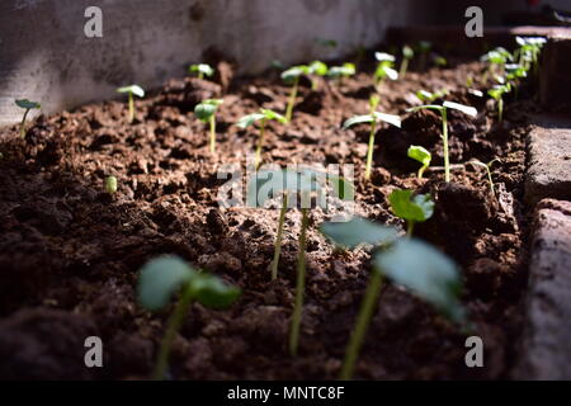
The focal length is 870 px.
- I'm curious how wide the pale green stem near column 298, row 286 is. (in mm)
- 3 mm
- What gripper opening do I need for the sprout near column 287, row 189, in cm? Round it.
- 3 cm
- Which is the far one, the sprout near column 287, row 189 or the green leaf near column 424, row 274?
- the sprout
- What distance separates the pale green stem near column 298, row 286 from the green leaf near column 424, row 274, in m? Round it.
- 0.07 m
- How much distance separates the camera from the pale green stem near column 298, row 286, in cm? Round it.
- 29 cm
